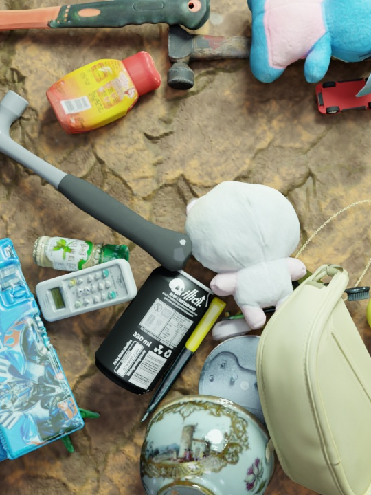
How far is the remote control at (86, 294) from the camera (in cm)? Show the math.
Opposite edges: (38, 305), (134, 277)
Real size across the line of sight ≈ 11.7 cm
Size in the image = √((134 - 38)² + (305 - 277)²) = 100 px
Focal length ≈ 630 px
Depth = focal length · real size / size in the image = 630 · 11.7 / 100 = 73.7 cm
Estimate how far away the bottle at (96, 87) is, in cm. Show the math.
Opposite edges: (55, 114), (155, 67)
Real size across the line of sight ≈ 13.5 cm
Size in the image = √((155 - 55)² + (114 - 67)²) = 110 px
Depth = focal length · real size / size in the image = 630 · 13.5 / 110 = 77.3 cm
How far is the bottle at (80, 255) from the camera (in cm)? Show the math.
Opposite edges: (33, 248), (128, 259)
Real size across the line of sight ≈ 11.6 cm
Size in the image = √((128 - 33)² + (259 - 248)²) = 96 px
Depth = focal length · real size / size in the image = 630 · 11.6 / 96 = 76.1 cm
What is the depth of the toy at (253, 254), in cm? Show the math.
Opposite edges: (251, 183), (251, 329)
Real size across the line of sight ≈ 17.1 cm
Size in the image = 329 - 183 = 146 px
Depth = focal length · real size / size in the image = 630 · 17.1 / 146 = 73.8 cm
